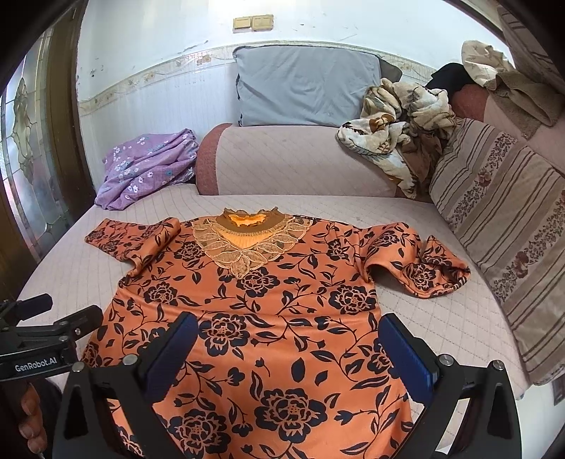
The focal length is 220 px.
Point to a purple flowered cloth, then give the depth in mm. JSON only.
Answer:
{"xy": [148, 166], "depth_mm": 667}

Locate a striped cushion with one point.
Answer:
(501, 219)

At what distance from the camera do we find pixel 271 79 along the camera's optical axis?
0.669 meters

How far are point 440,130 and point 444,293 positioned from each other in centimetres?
57.5

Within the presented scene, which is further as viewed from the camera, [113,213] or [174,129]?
[174,129]

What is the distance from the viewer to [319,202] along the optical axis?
662 millimetres

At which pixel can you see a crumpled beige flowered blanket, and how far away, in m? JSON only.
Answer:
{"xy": [399, 138], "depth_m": 0.626}

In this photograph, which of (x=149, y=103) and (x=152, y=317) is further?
(x=149, y=103)

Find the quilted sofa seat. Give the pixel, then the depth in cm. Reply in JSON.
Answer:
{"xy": [441, 318], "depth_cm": 30.5}

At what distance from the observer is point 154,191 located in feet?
2.298

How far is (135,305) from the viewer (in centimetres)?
31.8

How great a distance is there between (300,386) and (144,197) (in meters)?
0.791

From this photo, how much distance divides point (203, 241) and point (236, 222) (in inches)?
3.87

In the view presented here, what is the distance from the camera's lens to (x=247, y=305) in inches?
13.66

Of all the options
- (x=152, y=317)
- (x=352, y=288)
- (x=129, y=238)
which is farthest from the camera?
(x=129, y=238)

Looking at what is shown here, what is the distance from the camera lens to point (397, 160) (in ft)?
2.162

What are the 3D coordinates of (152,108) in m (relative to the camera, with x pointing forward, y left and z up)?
(0.797, 0.683, 0.711)

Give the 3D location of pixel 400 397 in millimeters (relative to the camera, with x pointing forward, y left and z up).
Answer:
(202, -149, -194)

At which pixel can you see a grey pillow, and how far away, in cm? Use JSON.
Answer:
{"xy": [304, 85], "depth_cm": 67.7}

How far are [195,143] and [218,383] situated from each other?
2.695 feet

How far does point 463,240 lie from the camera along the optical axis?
468 mm

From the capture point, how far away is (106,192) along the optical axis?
0.615 m
